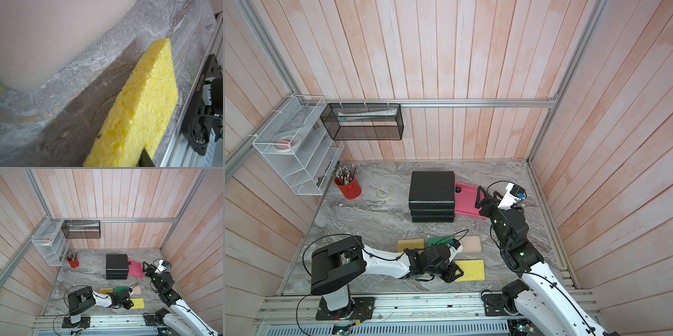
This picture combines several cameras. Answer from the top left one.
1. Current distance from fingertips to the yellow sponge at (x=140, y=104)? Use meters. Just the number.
0.050
